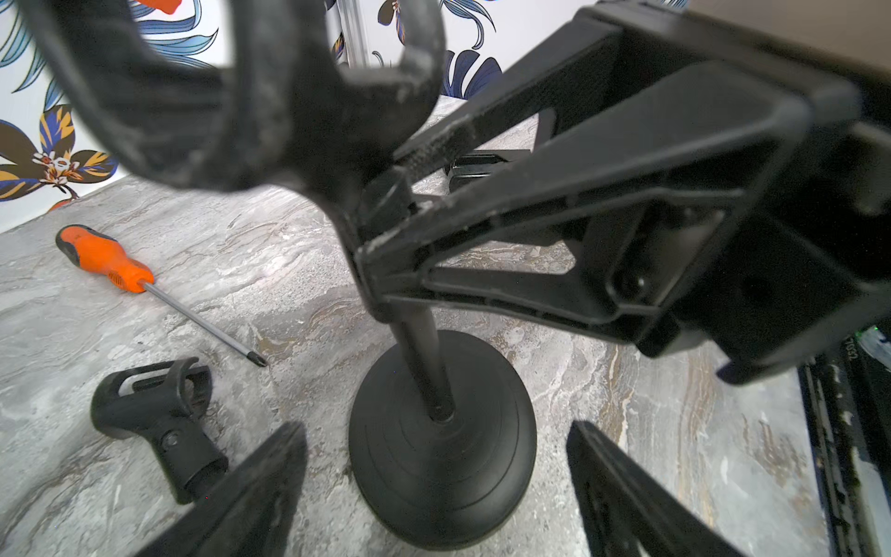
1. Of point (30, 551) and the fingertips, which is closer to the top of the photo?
The fingertips.
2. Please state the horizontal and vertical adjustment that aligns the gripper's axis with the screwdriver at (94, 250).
Left 29.8 cm, down 2.5 cm.
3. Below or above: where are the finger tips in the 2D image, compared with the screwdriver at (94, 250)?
Below.
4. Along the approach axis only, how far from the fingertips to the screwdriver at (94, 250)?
~18.3 cm.
